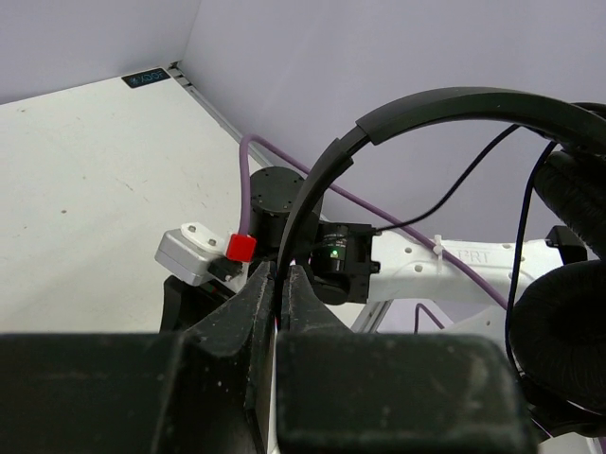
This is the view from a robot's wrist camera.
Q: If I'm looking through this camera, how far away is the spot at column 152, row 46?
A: Approx. 780 mm
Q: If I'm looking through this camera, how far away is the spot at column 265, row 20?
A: Approx. 734 mm
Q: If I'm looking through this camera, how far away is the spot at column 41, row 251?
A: Approx. 525 mm
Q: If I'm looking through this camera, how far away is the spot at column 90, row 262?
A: Approx. 551 mm
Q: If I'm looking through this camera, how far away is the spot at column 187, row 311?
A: Approx. 329 mm
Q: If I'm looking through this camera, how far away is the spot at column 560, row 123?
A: Approx. 103 mm
